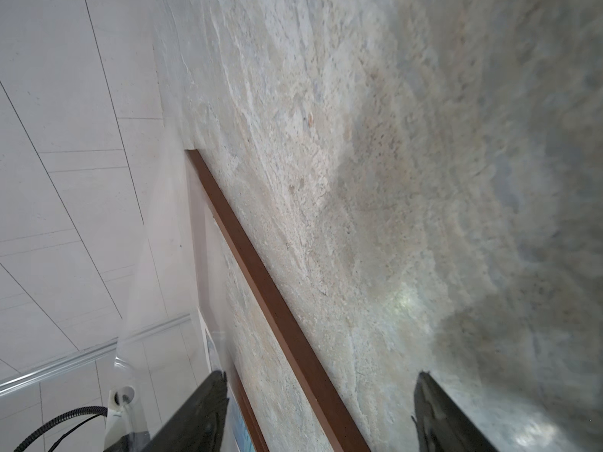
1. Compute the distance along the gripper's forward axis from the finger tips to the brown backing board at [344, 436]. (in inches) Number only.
1.3
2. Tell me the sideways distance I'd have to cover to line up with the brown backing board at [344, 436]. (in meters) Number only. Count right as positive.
0.015
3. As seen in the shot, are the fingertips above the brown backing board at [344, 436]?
yes
